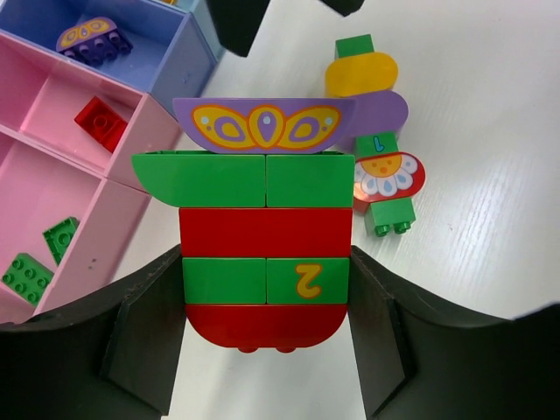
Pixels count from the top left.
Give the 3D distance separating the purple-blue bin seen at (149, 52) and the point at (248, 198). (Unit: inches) 12.1
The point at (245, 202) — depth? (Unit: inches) 4.9
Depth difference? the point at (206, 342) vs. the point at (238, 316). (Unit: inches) 7.0
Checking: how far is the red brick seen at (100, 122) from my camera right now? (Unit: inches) 13.0
